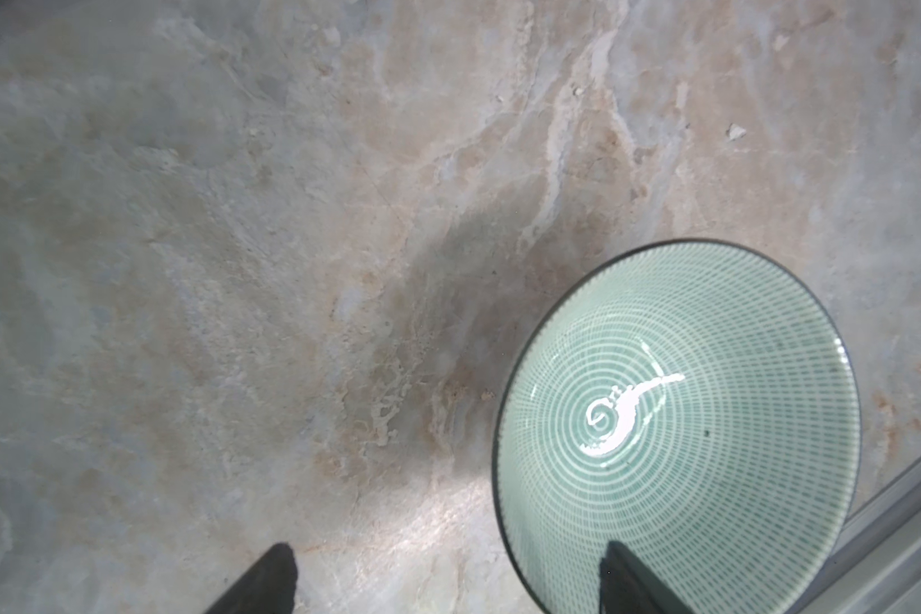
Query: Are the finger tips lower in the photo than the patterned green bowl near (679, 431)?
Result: yes
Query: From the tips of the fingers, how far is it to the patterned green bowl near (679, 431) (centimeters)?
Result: about 10.4 cm
